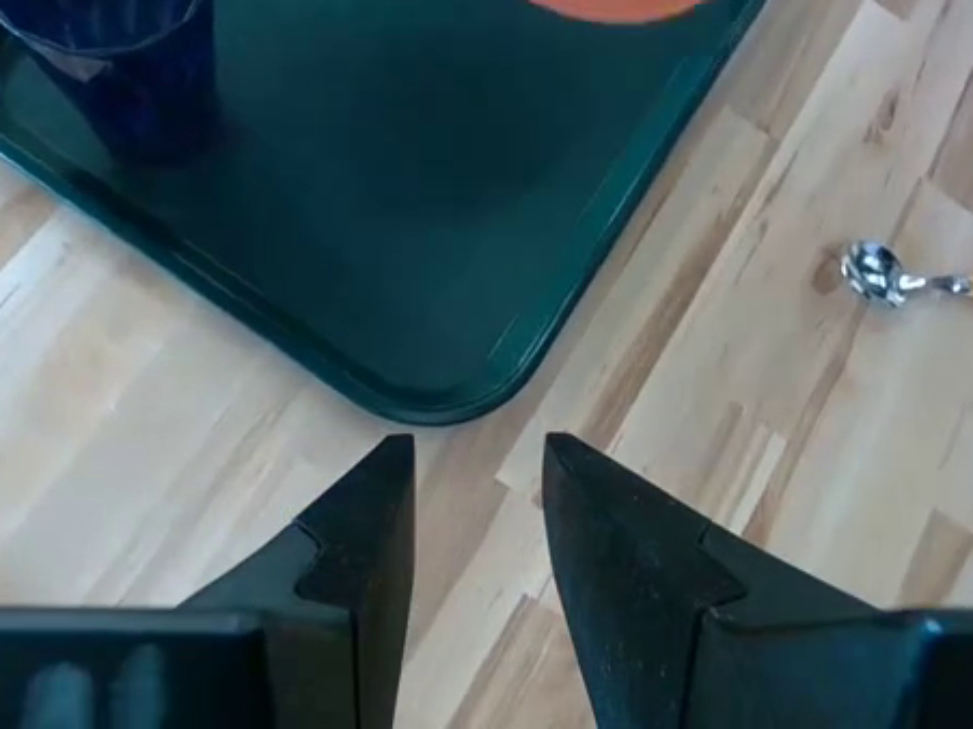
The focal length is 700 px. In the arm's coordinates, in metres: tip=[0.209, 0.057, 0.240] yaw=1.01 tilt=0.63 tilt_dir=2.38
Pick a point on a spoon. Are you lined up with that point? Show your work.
Spoon: pixel (872, 268)
Spot straight below the gripper: (373, 516)
Error right in the picture ≈ 0.295 m
Error up in the picture ≈ 0.145 m
Picture right, in the arm's axes = (cos(yaw), sin(yaw)) = (cos(1.01), sin(1.01)) = (0.532, 0.847)
Picture up, in the arm's axes = (-sin(yaw), cos(yaw)) = (-0.847, 0.532)
Move = error right × picture right + error up × picture up = 0.295 × (0.532, 0.847) + 0.145 × (-0.847, 0.532) = (0.034, 0.327) m
Target = tip + move = (0.209, 0.057) + (0.034, 0.327) = (0.243, 0.384) m
Length of the move = √(0.034² + 0.327²) = 0.329 m
Lined up (within 0.02 m)? 0.329 ≥ 0.02, so no
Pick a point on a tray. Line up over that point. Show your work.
Tray: pixel (398, 212)
Spot straight below the gripper: (373, 516)
Error right in the picture ≈ 0.009 m
Error up in the picture ≈ 0.164 m
Picture right, in the arm's axes = (cos(yaw), sin(yaw)) = (cos(1.01), sin(1.01)) = (0.532, 0.847)
Picture up, in the arm's axes = (-sin(yaw), cos(yaw)) = (-0.847, 0.532)
Move = error right × picture right + error up × picture up = 0.009 × (0.532, 0.847) + 0.164 × (-0.847, 0.532) = (-0.134, 0.095) m
Target = tip + move = (0.209, 0.057) + (-0.134, 0.095) = (0.075, 0.152) m
Length of the move = √((-0.134)² + 0.095²) = 0.164 m
Already lined up (within 0.02 m)? 0.164 ≥ 0.02, so no
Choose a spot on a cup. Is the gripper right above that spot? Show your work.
Cup: pixel (104, 9)
Spot straight below the gripper: (373, 516)
Error right in the picture ≈ -0.141 m
Error up in the picture ≈ 0.237 m
Picture right, in the arm's axes = (cos(yaw), sin(yaw)) = (cos(1.01), sin(1.01)) = (0.532, 0.847)
Picture up, in the arm's axes = (-sin(yaw), cos(yaw)) = (-0.847, 0.532)
Move = error right × picture right + error up × picture up = -0.141 × (0.532, 0.847) + 0.237 × (-0.847, 0.532) = (-0.276, 0.007) m
Target = tip + move = (0.209, 0.057) + (-0.276, 0.007) = (-0.067, 0.064) m
Length of the move = √((-0.276)² + 0.007²) = 0.276 m
Lined up (within 0.02 m)? 0.276 ≥ 0.02, so no
